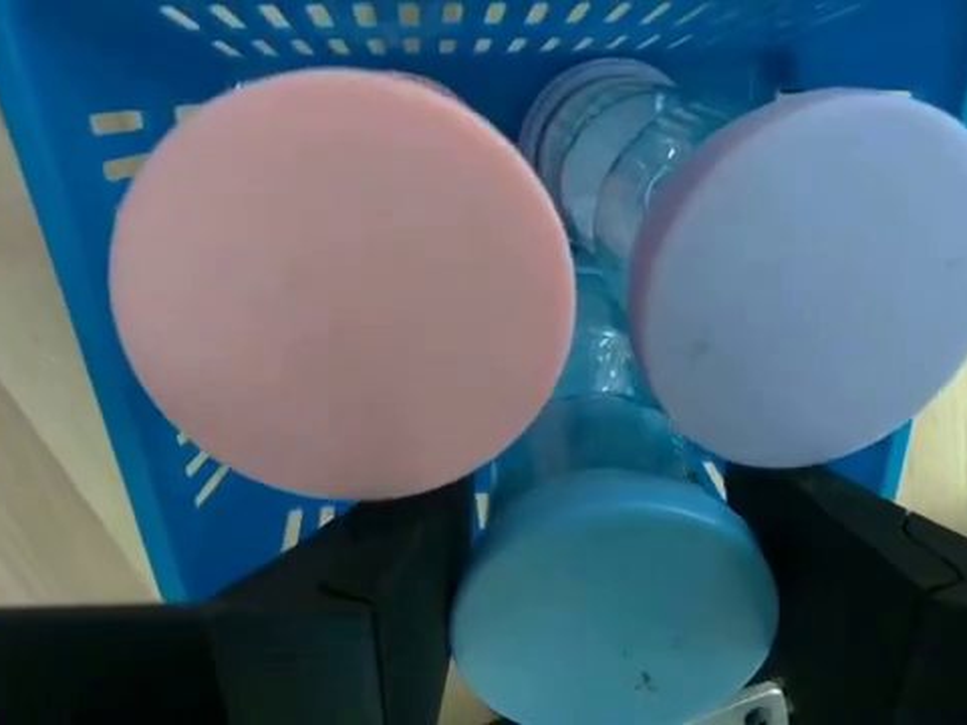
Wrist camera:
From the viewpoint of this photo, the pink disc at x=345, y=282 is 6.0 centimeters away.
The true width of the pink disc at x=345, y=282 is 4.2 centimeters.
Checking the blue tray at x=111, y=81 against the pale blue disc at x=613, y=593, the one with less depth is the pale blue disc.
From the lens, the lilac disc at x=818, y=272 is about 6.7 centimeters away.
